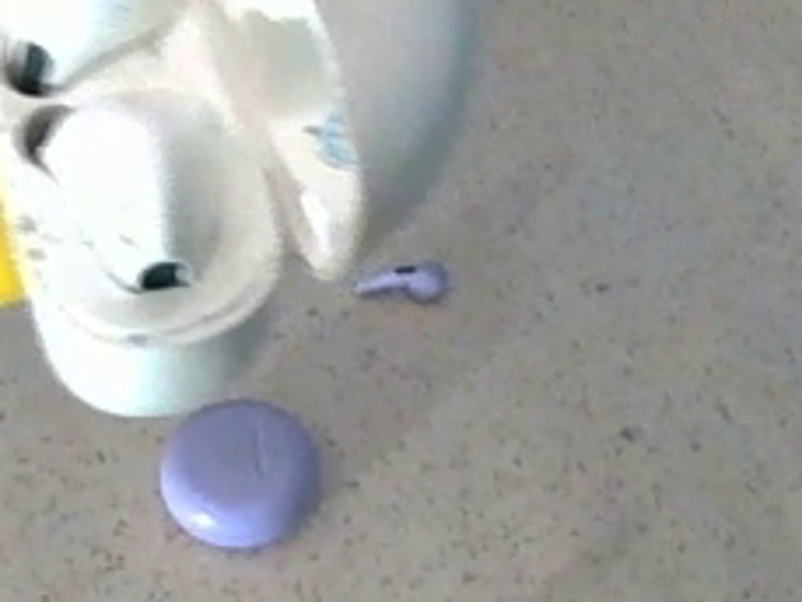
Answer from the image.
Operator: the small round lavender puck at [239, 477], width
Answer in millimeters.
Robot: roughly 48 mm
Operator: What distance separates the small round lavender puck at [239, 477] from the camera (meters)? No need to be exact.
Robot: roughly 0.42 m
